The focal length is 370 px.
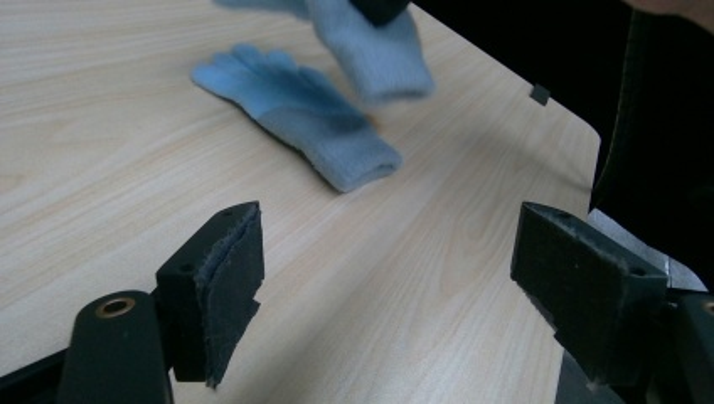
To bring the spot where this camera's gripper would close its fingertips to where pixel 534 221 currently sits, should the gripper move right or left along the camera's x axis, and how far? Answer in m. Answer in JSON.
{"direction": "right", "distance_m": 0.034}

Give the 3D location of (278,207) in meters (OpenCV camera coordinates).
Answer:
(-0.039, 0.003, 0.183)

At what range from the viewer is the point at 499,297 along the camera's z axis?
0.199 meters

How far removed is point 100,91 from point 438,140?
215 millimetres

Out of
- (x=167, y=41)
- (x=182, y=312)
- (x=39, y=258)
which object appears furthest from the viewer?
(x=167, y=41)

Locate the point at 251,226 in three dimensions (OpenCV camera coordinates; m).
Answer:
(-0.026, 0.006, 0.089)

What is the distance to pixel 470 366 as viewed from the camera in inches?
6.53

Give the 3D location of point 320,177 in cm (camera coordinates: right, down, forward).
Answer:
(-2.1, -1.4, 20.7)

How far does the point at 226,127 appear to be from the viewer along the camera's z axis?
204 millimetres

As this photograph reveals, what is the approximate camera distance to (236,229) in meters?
0.082

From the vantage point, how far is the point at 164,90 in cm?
20.5

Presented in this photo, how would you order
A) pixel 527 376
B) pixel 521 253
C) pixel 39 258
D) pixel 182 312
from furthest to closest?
pixel 527 376, pixel 39 258, pixel 521 253, pixel 182 312

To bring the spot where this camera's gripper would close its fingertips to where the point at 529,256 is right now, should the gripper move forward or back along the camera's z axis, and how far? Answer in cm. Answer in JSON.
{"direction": "back", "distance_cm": 2.2}

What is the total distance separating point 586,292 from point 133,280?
0.145m

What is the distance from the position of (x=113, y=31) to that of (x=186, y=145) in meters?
0.102

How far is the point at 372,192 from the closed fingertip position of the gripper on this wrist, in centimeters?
10.2

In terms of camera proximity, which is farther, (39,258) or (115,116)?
(115,116)

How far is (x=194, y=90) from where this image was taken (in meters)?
0.214

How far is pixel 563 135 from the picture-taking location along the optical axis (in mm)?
371

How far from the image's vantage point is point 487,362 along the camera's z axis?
17.1 cm

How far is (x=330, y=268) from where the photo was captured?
172 millimetres

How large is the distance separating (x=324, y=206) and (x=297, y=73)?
0.111 m

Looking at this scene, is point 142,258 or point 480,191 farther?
point 480,191

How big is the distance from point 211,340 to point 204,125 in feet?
0.518

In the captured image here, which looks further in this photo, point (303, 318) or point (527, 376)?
point (527, 376)

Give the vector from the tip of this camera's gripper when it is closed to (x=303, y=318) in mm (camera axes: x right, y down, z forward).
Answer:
(-32, 41, 38)

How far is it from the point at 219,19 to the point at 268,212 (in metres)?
0.179
